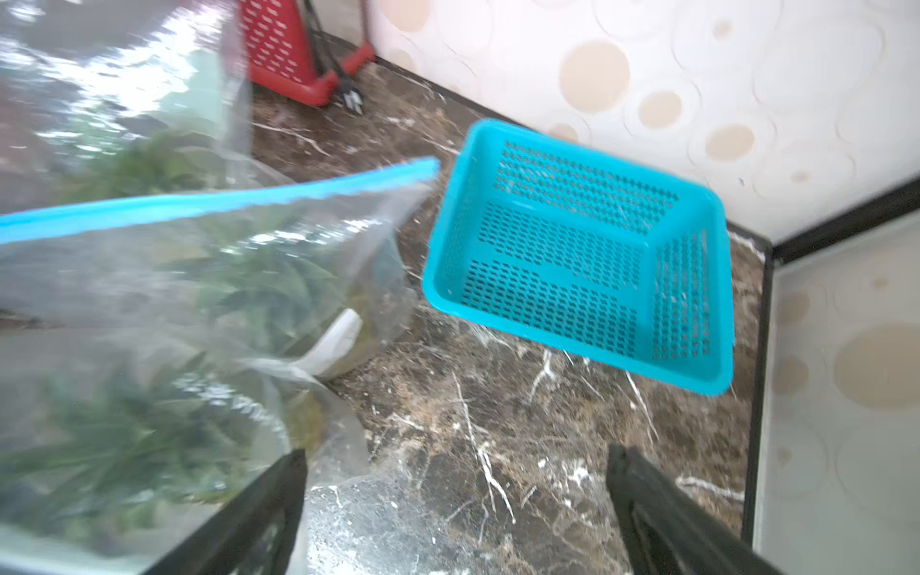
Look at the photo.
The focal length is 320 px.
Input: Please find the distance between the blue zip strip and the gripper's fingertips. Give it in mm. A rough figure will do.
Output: roughly 189 mm
